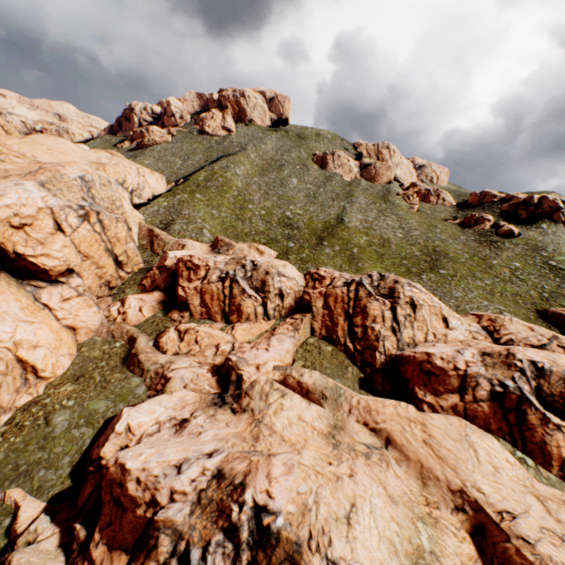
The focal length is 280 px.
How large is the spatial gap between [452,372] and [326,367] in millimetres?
11585

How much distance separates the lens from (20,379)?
25.7 m

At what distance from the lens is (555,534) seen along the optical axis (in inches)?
631

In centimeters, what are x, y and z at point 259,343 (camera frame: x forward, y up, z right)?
(3159, -686, -252)

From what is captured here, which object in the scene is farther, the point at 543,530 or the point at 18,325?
the point at 18,325

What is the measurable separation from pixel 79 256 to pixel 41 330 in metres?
9.67

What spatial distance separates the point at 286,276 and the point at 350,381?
15.6 metres

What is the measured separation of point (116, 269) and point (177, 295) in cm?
1092

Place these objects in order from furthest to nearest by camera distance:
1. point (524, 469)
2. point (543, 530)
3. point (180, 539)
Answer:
point (524, 469), point (543, 530), point (180, 539)

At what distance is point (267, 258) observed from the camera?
40.2m

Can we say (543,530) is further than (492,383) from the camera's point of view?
No

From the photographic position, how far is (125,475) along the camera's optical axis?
16109 mm

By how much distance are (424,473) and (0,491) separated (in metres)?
29.1

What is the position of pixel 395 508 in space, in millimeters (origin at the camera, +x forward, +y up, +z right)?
(16172, -12912, 6494)

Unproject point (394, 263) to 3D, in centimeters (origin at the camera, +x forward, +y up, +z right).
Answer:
(5081, 341, 2009)

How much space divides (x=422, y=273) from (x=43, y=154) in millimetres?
63848

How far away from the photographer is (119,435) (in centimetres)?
2077

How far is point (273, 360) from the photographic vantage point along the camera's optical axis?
28.0 meters

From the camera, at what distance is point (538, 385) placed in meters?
24.0

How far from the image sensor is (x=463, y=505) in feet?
58.4

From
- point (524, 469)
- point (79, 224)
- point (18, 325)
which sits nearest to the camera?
point (524, 469)

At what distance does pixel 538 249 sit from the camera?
53438 millimetres
